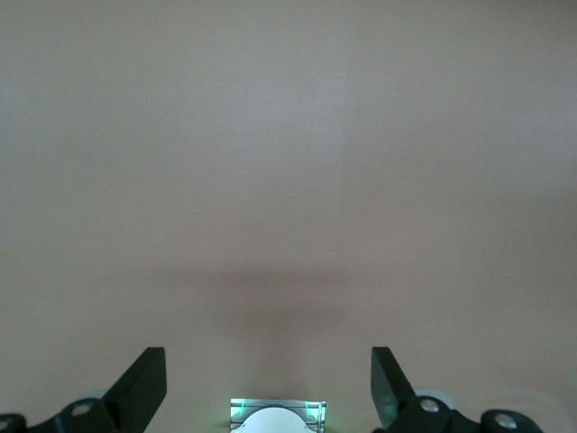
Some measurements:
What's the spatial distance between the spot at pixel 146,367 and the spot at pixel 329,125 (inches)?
Straight line: 22.2 in.
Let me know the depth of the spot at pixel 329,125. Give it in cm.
About 63.1 cm from the camera.
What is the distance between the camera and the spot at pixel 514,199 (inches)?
Roughly 26.1 in.
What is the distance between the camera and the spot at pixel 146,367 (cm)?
13.0 cm or so.
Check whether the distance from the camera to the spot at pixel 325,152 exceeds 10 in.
Yes
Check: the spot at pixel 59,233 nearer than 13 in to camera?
No
